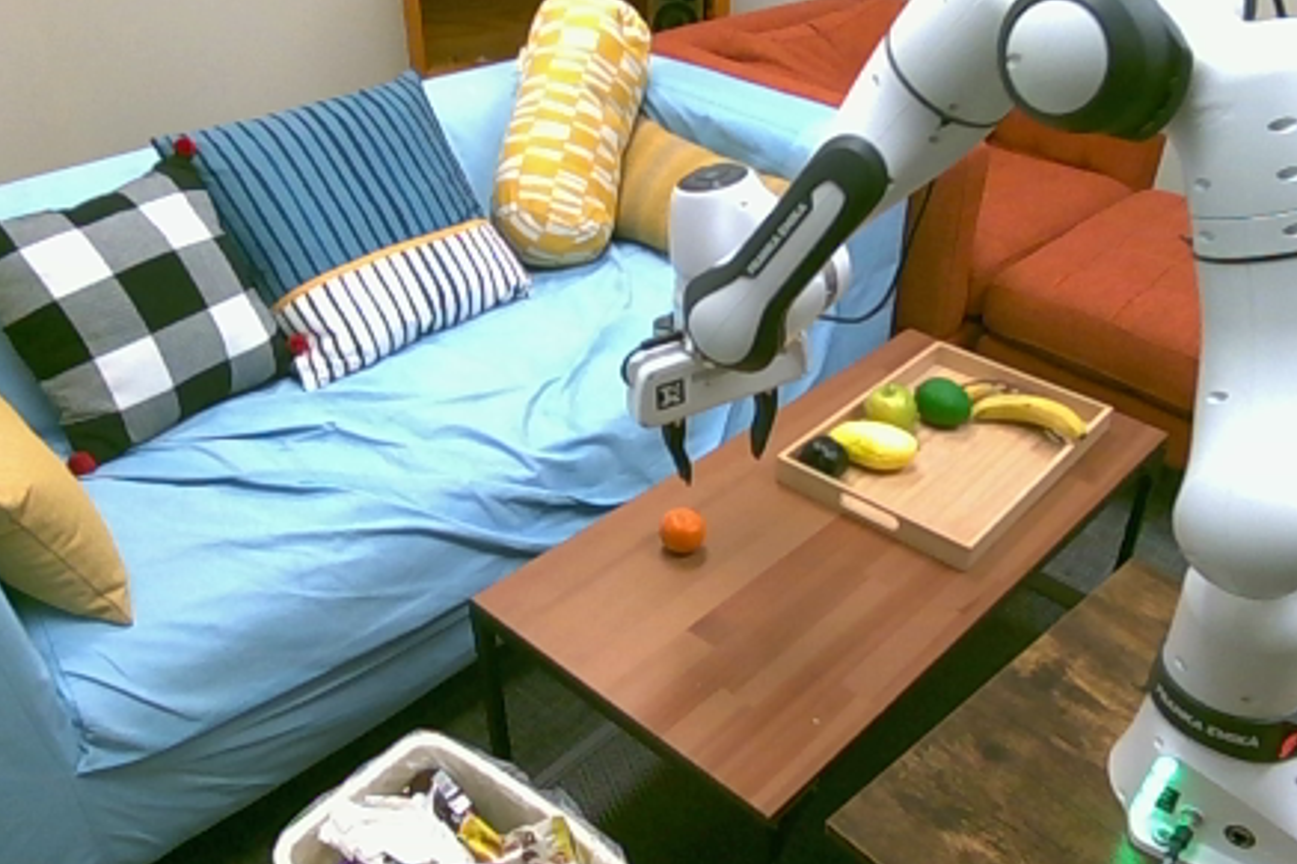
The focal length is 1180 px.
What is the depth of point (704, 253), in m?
1.090
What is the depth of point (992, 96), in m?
0.843
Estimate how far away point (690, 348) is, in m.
1.167
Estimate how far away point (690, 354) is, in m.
1.172
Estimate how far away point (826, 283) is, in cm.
105.4
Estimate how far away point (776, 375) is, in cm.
123.9
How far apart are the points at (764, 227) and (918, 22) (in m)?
0.196
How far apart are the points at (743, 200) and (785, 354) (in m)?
0.213
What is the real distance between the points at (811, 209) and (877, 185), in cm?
5.6
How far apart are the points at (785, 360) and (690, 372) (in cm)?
11.1
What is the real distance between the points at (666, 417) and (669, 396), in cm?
2.5
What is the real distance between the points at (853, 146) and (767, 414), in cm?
43.5
